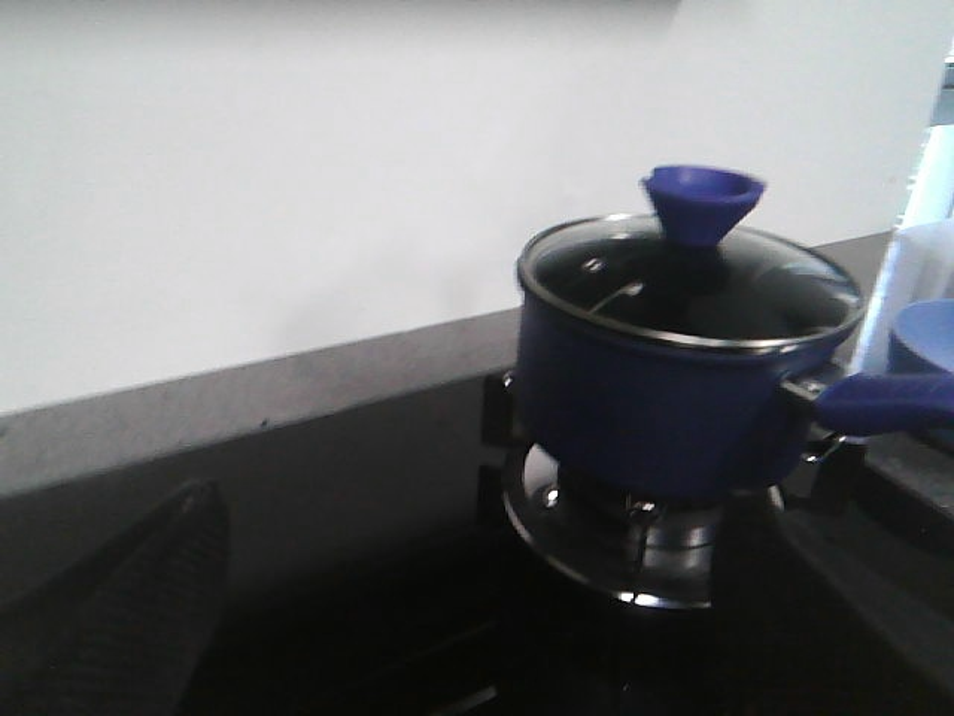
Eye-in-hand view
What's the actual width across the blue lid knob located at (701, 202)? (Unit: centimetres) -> about 4.4cm
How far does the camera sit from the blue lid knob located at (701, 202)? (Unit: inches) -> about 13.4in
